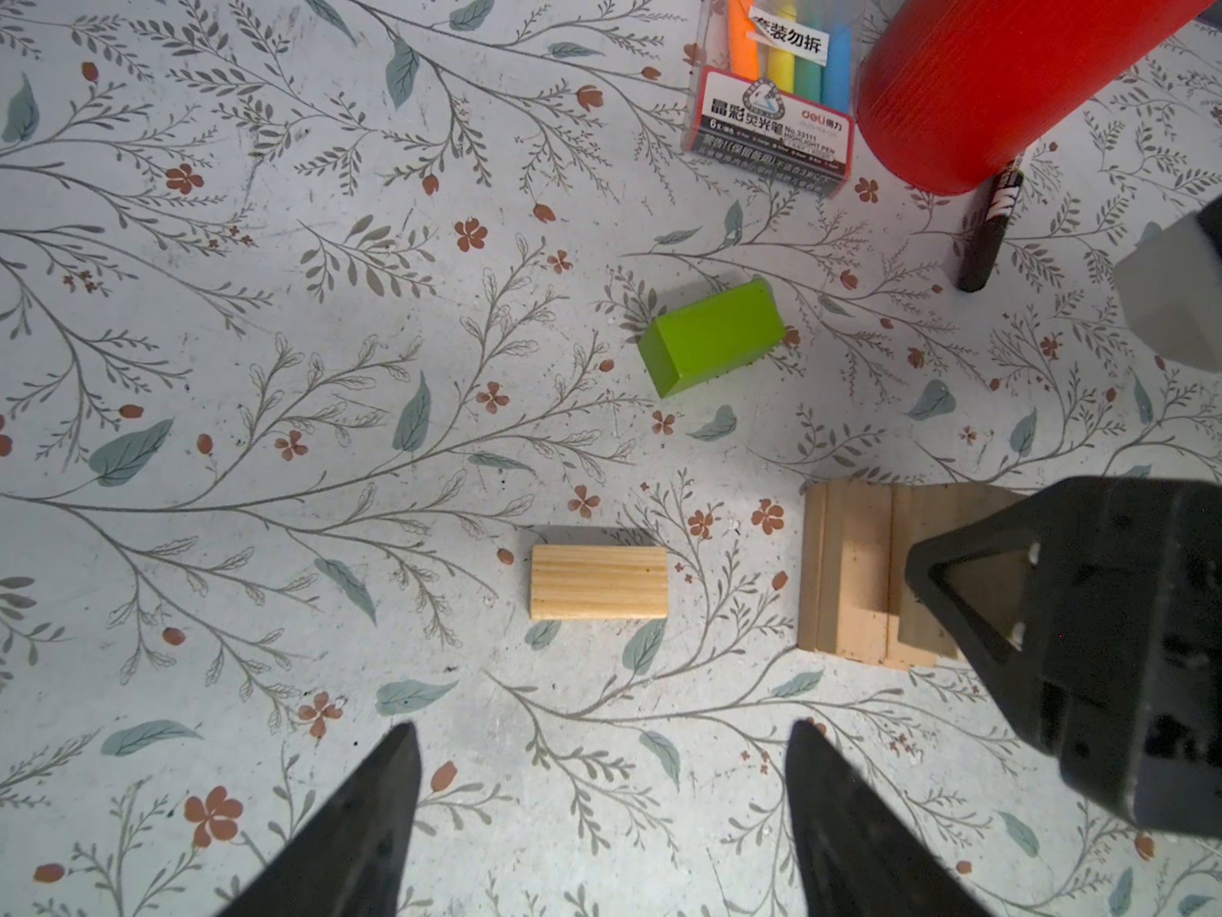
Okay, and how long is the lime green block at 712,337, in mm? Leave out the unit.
68
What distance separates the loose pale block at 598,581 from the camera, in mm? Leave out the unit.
221
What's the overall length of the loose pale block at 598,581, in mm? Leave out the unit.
60
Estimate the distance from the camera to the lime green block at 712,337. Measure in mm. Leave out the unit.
239
